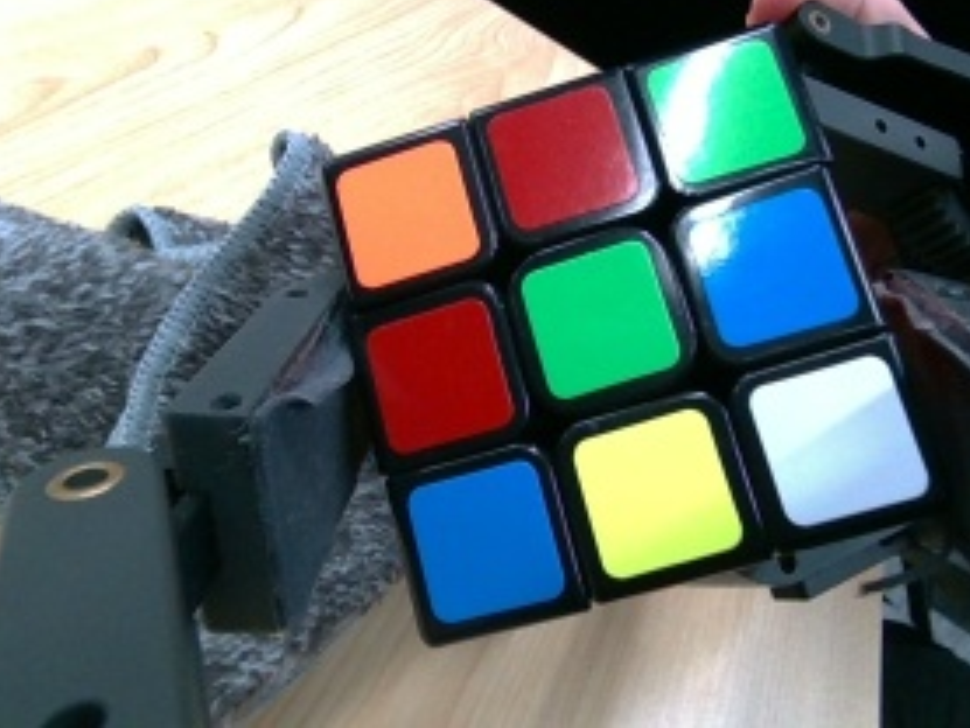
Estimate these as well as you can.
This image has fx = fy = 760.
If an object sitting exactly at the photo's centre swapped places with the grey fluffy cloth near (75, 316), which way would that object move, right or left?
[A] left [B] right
A
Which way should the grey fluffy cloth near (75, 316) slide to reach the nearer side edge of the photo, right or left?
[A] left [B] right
A
